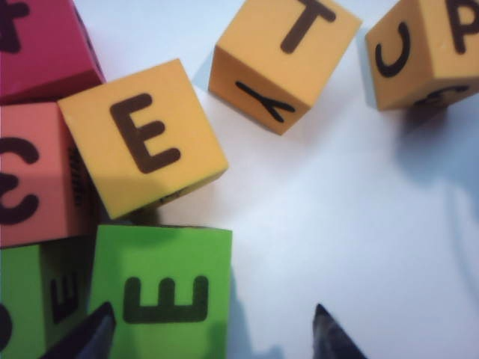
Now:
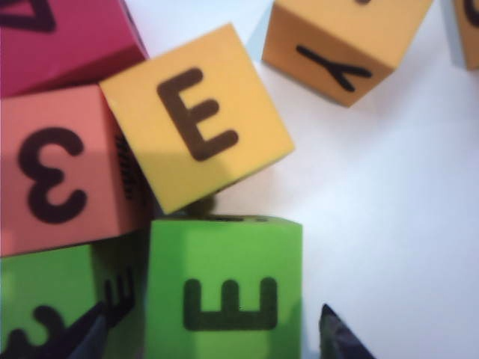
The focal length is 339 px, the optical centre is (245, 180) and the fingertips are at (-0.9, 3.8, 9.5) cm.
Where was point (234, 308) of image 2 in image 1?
[169, 303]
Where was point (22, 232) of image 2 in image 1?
out of view
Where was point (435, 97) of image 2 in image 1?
[352, 131]
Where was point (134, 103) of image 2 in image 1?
[88, 120]
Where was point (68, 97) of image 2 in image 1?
[28, 112]
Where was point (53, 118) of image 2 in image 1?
[12, 129]
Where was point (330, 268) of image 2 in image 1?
[261, 274]
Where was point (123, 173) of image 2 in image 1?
[73, 182]
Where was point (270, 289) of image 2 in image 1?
[202, 285]
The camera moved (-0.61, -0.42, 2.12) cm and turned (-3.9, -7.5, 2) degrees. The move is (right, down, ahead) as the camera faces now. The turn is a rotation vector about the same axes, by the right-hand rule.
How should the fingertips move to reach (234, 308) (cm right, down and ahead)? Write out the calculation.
In image 1: (169, 303)
Lens distortion: small
With the camera's turn undone = (169, 303) rotated by (3.9, 7.5, -2) degrees = (219, 277)
Parallax in y = 277 - 308 = -31 px
Pixels from centre = 277 - 180 = 97 px
Depth = (focal length · move down - pixels from centre · move ahead) / parallax = (339 · (-0.42) - 97 · 2.12) / (-31) = (-142.38 - 205.64) / (-31) = -348.02 / (-31) = 11.2 cm
Right of the camera = (x - centre x) · depth / focal length = (234 - 245) · 11.2 / 339 = -0.4 cm
Down from the camera = (y - centre y) · depth / focal length = (308 - 180) · 11.2 / 339 = 4.2 cm
Offset = (right, down, depth) - fingertips = (-0.4, 4.2, 11.2) - (-0.9, 3.8, 9.5) = (0.5, 0.4, 1.7) cm
Between the fingers? maybe
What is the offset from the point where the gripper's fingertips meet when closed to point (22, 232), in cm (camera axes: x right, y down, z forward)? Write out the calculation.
In image 1: out of view, so can't triangulate
Depth ≈ 10.9 cm
Right of the camera = (x - centre x) · depth / focal length = (22 - 245) · 10.9 / 339 = -7.2 cm
Down from the camera = (y - centre y) · depth / focal length = (232 - 180) · 10.9 / 339 = 1.7 cm
Offset = (right, down, depth) - fingertips = (-7.2, 1.7, 10.9) - (-0.9, 3.8, 9.5) = (-6.3, -2.1, 1.4) cm
Between the fingers? no
